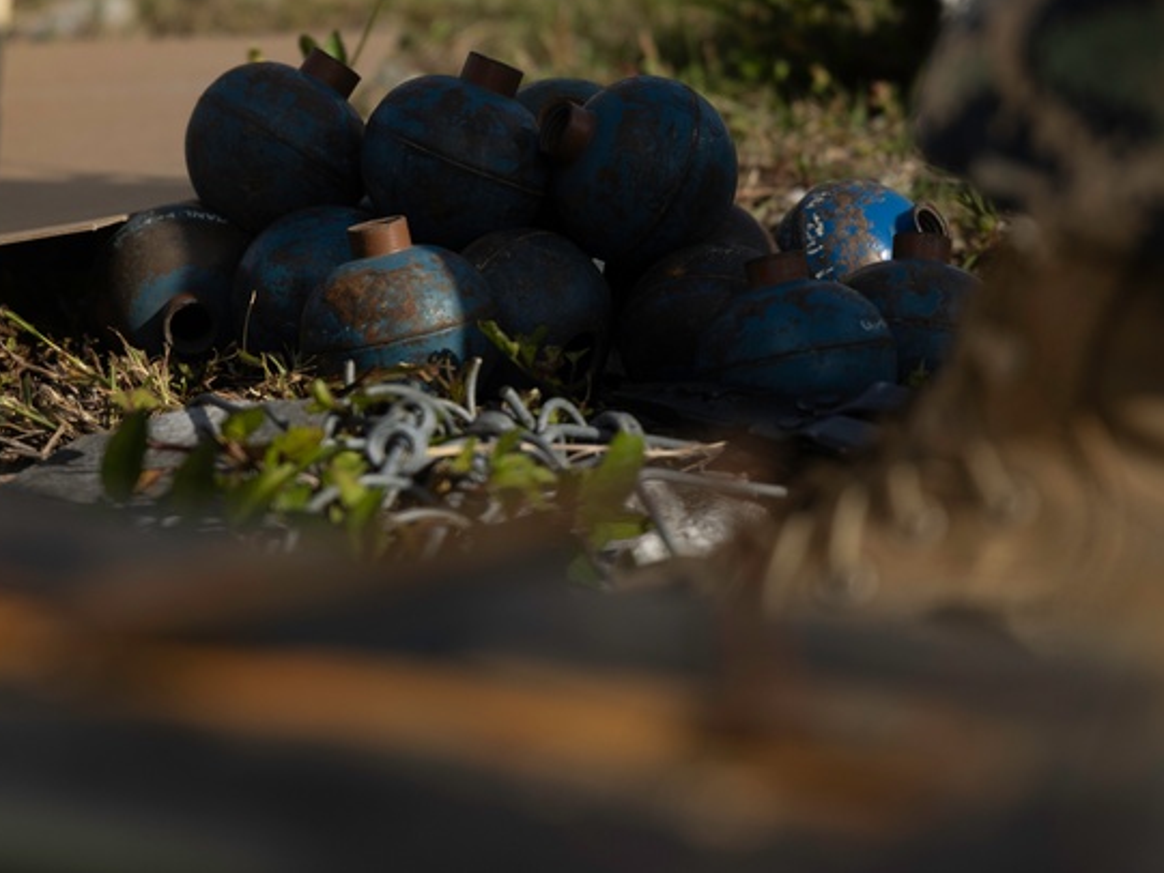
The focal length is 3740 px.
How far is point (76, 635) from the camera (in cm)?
78.0
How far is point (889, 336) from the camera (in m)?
1.344
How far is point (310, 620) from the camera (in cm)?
79.0
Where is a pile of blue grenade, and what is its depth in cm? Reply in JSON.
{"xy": [528, 246], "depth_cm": 139.5}
